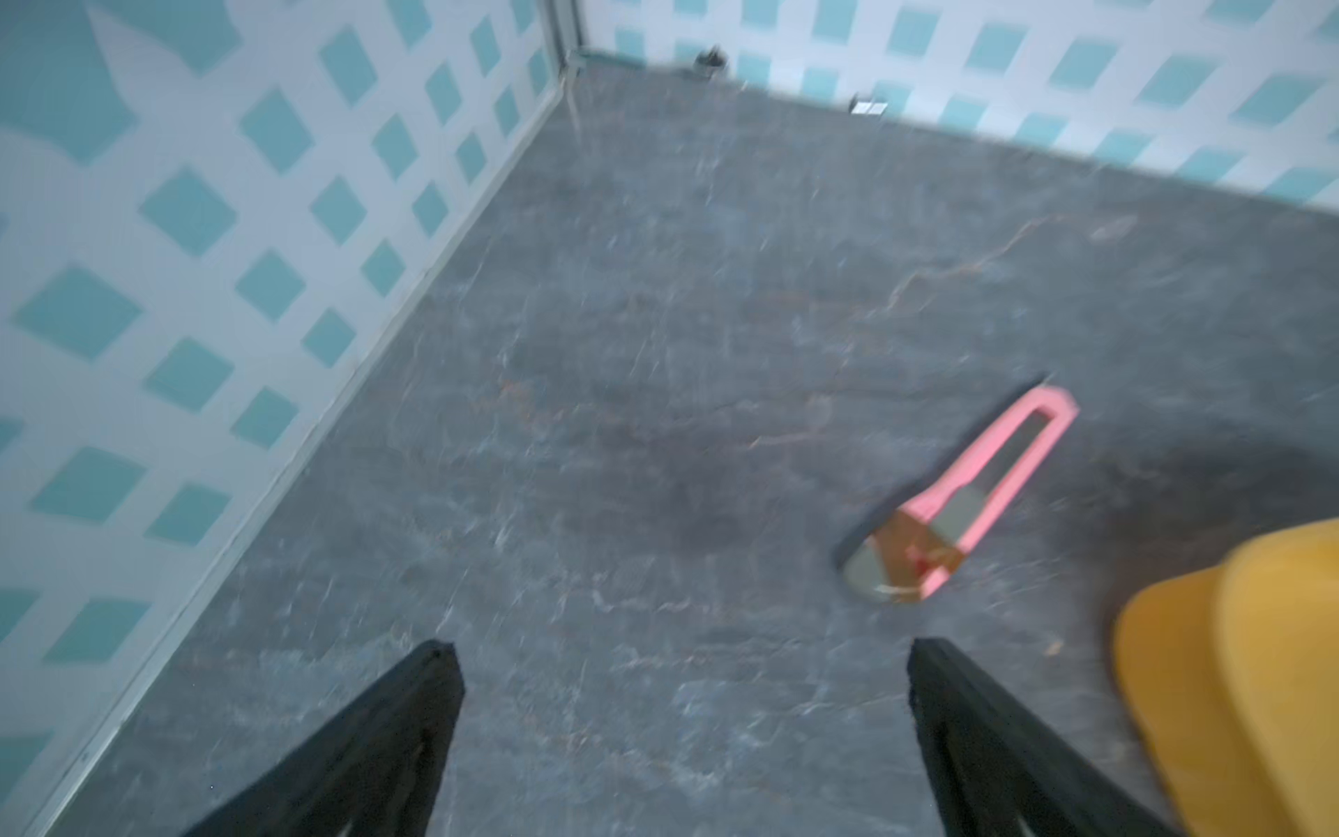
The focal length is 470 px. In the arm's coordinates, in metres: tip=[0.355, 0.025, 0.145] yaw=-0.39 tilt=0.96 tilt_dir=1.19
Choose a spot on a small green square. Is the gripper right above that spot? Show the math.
Small green square: pixel (192, 370)
Going straight down, the gripper lands at: (676, 677)
Offset right in the image: about -0.257 m
Offset up in the image: about 0.136 m
Image right, in the arm's axes = (cos(yaw), sin(yaw)) = (cos(-0.39), sin(-0.39)) = (0.925, -0.380)
Image up, in the arm's axes = (-sin(yaw), cos(yaw)) = (0.380, 0.925)
Move = offset right * image right + offset up * image up = -0.257 * (0.925, -0.380) + 0.136 * (0.380, 0.925) = (-0.186, 0.223) m
Target = tip + move = (0.355, 0.025) + (-0.186, 0.223) = (0.169, 0.248) m
Length of the move = sqrt((-0.186)^2 + 0.223^2) = 0.290 m
Lined up (within 0.02 m)? 0.290 >= 0.02, so no
